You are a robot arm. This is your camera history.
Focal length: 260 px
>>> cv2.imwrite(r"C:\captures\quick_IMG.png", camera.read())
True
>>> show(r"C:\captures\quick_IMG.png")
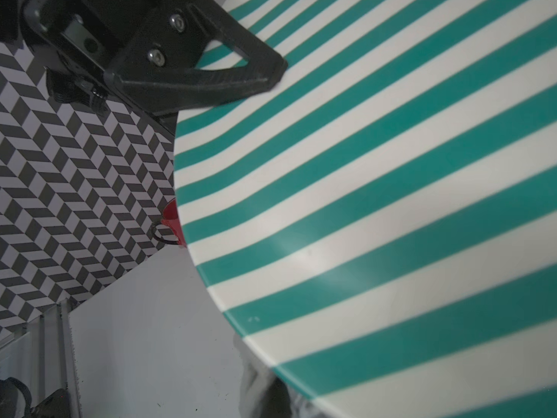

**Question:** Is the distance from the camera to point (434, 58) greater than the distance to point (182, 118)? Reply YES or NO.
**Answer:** NO

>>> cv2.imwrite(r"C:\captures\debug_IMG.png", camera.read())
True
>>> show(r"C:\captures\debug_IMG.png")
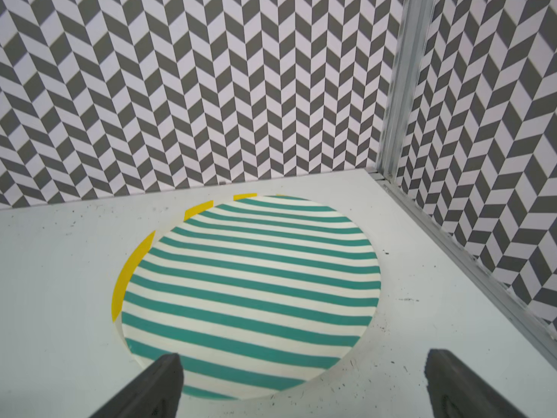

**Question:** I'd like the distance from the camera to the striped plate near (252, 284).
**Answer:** Seen from the camera, the striped plate near (252, 284) lies at a depth of 26.5 centimeters.

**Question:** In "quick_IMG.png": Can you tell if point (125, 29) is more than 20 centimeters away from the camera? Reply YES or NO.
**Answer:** NO

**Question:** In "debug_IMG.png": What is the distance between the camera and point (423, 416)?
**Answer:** Point (423, 416) sits 17.7 centimeters from the camera.

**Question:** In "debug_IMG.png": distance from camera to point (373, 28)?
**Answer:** Along the camera's viewing axis, point (373, 28) is 38.9 centimeters out.

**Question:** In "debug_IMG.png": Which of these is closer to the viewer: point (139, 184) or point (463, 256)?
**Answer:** Between point (139, 184) and point (463, 256), the one more in the foreground is point (463, 256).

